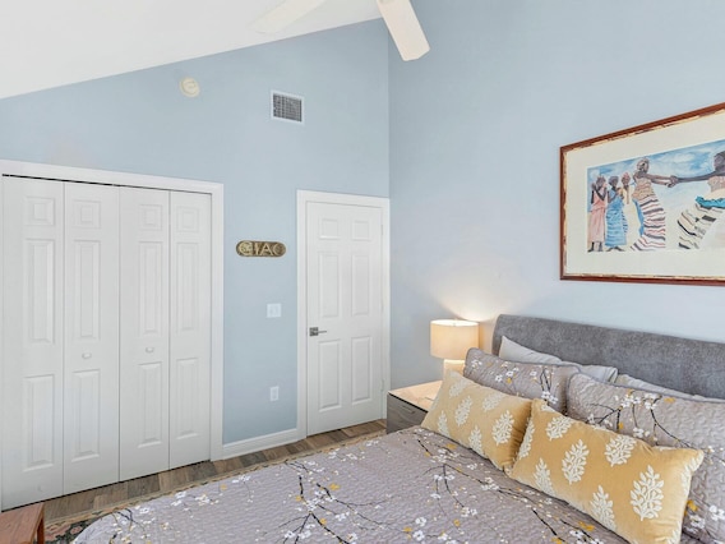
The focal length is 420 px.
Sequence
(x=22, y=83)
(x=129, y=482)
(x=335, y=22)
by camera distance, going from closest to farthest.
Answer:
(x=22, y=83)
(x=129, y=482)
(x=335, y=22)

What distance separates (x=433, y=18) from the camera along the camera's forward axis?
320 centimetres

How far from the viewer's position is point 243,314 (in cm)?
315

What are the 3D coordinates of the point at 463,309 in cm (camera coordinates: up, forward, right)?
(-27, 297, 73)

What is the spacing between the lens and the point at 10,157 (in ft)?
8.04

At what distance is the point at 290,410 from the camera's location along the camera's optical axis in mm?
3377

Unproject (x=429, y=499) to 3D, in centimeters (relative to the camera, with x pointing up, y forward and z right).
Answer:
(-79, 145, 23)

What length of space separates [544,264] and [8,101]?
319cm

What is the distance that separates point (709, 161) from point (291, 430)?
10.3 ft

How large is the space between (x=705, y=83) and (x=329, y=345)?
9.41 feet

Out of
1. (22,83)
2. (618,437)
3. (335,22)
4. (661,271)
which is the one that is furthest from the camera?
(335,22)

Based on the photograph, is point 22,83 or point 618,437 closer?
point 618,437

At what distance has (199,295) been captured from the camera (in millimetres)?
3002

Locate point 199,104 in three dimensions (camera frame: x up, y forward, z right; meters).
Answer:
(1.17, 2.96, -1.13)

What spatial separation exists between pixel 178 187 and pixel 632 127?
270cm

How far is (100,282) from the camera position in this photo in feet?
8.87

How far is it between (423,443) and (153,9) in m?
2.34

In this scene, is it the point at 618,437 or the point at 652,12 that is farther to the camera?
the point at 652,12

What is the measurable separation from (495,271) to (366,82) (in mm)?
2085

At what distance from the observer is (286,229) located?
3.30 meters

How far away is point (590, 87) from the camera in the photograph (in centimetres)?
214

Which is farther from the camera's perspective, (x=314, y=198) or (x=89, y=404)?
(x=314, y=198)

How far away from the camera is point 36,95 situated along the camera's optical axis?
8.22 feet
